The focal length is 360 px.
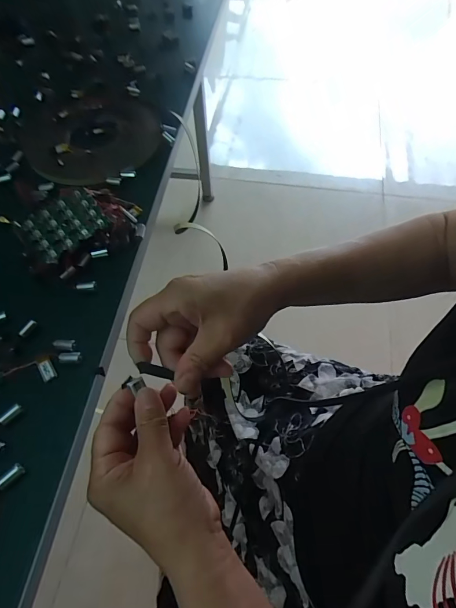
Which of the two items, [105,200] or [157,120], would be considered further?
[157,120]

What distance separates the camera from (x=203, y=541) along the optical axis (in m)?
0.209

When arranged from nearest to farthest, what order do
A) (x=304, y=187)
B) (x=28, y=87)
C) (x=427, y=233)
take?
(x=427, y=233)
(x=28, y=87)
(x=304, y=187)

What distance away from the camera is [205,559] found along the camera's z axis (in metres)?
0.204

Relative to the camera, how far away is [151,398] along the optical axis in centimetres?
25.5

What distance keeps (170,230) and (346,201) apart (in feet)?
2.288

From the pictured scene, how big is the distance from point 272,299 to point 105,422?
143 millimetres

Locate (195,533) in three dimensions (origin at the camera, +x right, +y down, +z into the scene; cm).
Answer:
(-1.9, 13.2, 20.8)

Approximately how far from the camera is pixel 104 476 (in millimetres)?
223

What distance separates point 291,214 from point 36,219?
119.2 centimetres

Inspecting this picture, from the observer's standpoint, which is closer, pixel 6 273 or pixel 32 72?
pixel 6 273

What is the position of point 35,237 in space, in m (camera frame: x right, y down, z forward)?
(-0.207, -0.071, 0.388)

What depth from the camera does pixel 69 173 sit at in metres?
0.474

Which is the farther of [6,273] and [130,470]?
[6,273]

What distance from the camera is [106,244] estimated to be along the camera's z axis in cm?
41.5

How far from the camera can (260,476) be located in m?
0.451

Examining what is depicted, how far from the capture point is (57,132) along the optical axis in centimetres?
52.4

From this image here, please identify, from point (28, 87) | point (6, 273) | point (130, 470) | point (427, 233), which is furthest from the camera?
point (28, 87)

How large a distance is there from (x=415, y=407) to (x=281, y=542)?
0.768ft

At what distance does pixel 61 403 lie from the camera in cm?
33.7

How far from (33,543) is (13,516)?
0.027m

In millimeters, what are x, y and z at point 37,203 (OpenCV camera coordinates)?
(-233, -123, 442)

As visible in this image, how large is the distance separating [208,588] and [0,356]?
0.282 m
